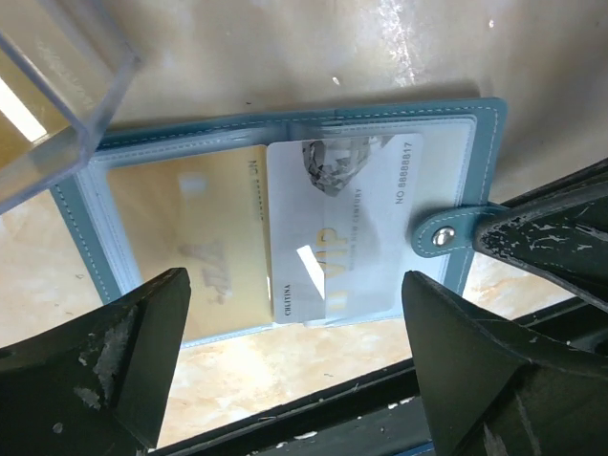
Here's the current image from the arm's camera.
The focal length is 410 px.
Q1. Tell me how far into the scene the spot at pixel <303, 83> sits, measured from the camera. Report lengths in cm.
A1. 13.7cm from the camera.

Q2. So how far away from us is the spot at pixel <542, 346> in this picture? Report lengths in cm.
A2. 8.3cm or so.

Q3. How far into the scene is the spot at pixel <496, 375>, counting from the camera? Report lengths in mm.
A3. Looks like 79mm.

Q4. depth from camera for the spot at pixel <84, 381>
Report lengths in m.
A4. Looks like 0.076m.

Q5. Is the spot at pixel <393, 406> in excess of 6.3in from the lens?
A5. yes

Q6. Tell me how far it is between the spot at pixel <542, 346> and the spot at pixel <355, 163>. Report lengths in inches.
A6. Estimated: 3.2in.

